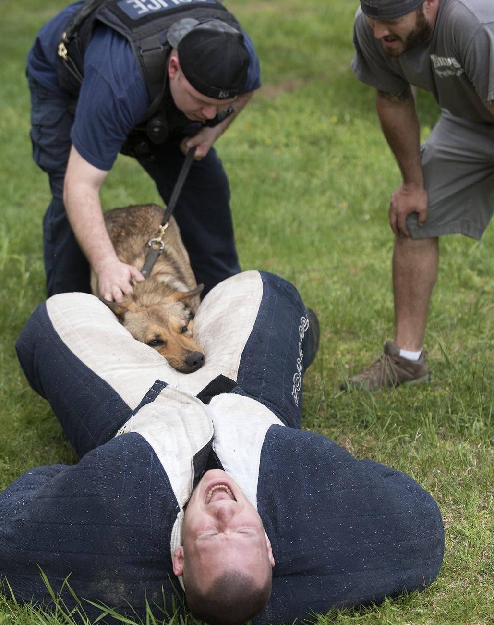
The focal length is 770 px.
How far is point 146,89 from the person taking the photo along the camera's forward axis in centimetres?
448

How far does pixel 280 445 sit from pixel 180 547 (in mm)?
572

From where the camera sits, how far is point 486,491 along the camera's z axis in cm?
372

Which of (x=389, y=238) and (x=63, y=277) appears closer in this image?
(x=63, y=277)

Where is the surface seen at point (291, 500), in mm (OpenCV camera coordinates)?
(168, 714, 2941)

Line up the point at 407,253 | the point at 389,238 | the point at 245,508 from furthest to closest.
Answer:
1. the point at 389,238
2. the point at 407,253
3. the point at 245,508

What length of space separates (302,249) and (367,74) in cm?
235

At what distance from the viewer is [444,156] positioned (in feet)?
15.2

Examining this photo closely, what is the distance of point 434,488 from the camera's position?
3781 millimetres

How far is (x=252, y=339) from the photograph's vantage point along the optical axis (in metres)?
3.74

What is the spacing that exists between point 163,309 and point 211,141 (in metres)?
1.26

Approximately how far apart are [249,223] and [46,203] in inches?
85.4

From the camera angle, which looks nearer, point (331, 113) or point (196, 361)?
point (196, 361)

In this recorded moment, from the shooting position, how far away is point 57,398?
3668 mm

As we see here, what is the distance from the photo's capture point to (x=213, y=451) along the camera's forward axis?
3.06 m

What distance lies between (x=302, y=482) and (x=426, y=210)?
2.32 metres

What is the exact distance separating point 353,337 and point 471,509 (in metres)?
2.02

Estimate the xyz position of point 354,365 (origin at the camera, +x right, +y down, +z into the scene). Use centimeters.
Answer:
(70, 35, 508)

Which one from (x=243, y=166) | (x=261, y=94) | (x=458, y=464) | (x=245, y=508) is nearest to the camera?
(x=245, y=508)

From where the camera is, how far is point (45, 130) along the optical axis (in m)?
5.34

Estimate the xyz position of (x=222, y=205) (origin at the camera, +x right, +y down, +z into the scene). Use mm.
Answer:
(-177, -788, 5706)

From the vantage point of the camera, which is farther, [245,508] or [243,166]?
[243,166]

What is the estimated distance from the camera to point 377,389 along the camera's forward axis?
470 cm
